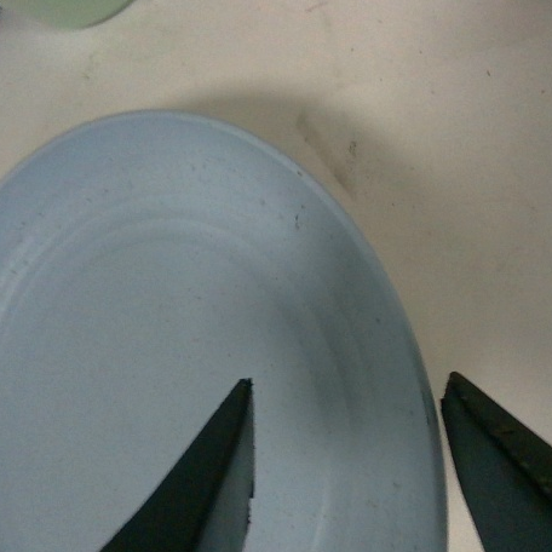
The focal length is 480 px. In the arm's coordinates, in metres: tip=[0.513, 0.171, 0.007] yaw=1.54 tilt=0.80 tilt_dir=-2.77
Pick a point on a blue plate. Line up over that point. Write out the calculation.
Blue plate: at (119, 367)
Going straight down, the gripper lands at: (369, 382)
Offset right in the image ≈ -0.105 m
Offset up in the image ≈ 0.003 m
Image right, in the arm's axes = (cos(yaw), sin(yaw)) = (cos(1.54), sin(1.54)) = (0.031, 1.000)
Image up, in the arm's axes = (-sin(yaw), cos(yaw)) = (-1.000, 0.031)
Move = offset right × image right + offset up × image up = -0.105 × (0.031, 1.000) + 0.003 × (-1.000, 0.031) = (-0.006, -0.105) m
Target = tip + move = (0.513, 0.171) + (-0.006, -0.105) = (0.507, 0.066) m
Distance to move = √((-0.006)² + (-0.105)²) = 0.105 m
Already lined up (within 0.02 m)? 0.105 ≥ 0.02, so no
